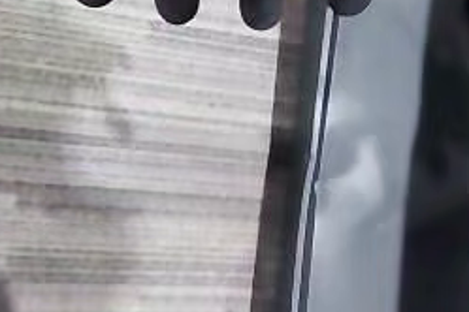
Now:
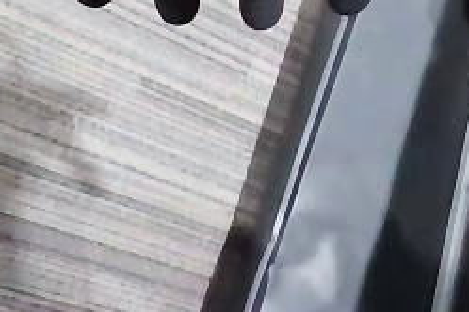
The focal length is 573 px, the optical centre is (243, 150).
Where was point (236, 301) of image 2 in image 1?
[289, 213]
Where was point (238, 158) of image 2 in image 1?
[262, 79]
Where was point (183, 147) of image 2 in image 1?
[206, 82]
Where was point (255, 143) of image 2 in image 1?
[276, 60]
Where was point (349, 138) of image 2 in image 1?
[368, 39]
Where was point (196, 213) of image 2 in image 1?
[234, 142]
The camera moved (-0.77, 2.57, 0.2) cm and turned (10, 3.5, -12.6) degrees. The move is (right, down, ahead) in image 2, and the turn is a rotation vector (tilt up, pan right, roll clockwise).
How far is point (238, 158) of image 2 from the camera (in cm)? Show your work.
Match in image 1: (262, 79)
Lens distortion: small
Without the rotation = (262, 79) rotated by (-10, -3.5, 12.6) degrees = (231, 181)
Parallax in y = 181 - 158 = 23 px
Pixels from centre = 181 - 150 = 31 px
Depth = (focal length * move down - pixels from centre * move ahead) / parallax = (573 * 2.57 - 31 * 0.2) / 23 = (1472.61 - 6.2) / 23 = 1466.41 / 23 = 63.8 cm
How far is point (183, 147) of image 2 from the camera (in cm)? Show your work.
Match in image 1: (206, 82)
Lens distortion: small
Without the rotation = (206, 82) rotated by (-10, -3.5, 12.6) degrees = (176, 171)
Parallax in y = 171 - 147 = 24 px
Pixels from centre = 171 - 150 = 21 px
Depth = (focal length * move down - pixels from centre * move ahead) / parallax = (573 * 2.57 - 21 * 0.2) / 24 = (1472.61 - 4.2) / 24 = 1468.41 / 24 = 61.2 cm
